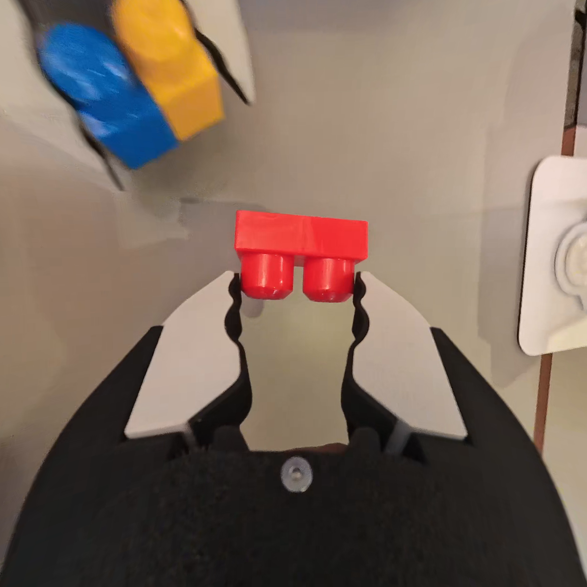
what is the distance from camera to pixel (x=209, y=274) minus the distance to pixel (x=220, y=111)
(Unit: cm) A rough figure will do. Reply in plain English. Roughly 6 cm.
what is the distance from camera to pixel (x=336, y=373) minus the distance to pixel (x=364, y=418)
(Unit: cm) A rough figure will do. Reply in plain English. Roughly 18 cm.
what is the distance from camera to pixel (x=43, y=277) minus the distance to pixel (x=480, y=379)
(Unit: cm) A rough figure will do. Reply in plain English. Roughly 11 cm.
Depth of pixel (x=82, y=146) from the viewer (cm)? A rough figure will do. Reply in plain English. 13 cm.
What's the length of the vector from pixel (x=220, y=111) to pixel (x=82, y=146) (cm)? A rough figure will do. Reply in plain English. About 7 cm apart.
Based on this photo, what's the distance between pixel (x=480, y=379) and pixel (x=43, y=277) (cm)? A rough figure will do. Reply in plain English. ~25 cm
Please determine how far apart pixel (x=336, y=373) and pixel (x=364, y=418) are. (Unit: cm) A rough figure will do. Reply in plain English. Roughly 19 cm.
